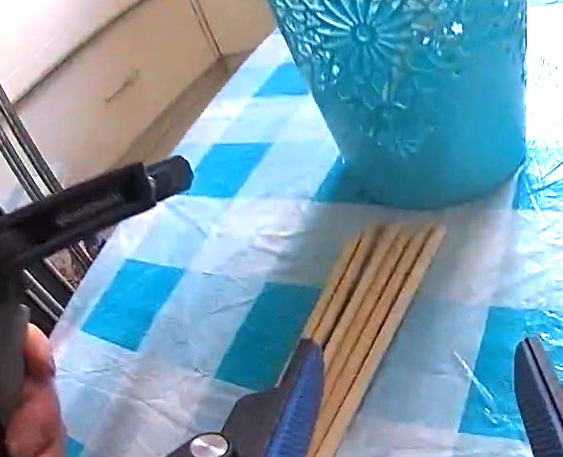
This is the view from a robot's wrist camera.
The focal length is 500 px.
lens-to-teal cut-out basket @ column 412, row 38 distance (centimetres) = 16.9
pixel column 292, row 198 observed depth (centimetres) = 28.3
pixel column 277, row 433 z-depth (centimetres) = 8.8
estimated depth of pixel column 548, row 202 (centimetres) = 20.5
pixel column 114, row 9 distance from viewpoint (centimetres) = 120.2
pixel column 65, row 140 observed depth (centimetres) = 116.1
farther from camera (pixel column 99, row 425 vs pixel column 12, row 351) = pixel column 99, row 425
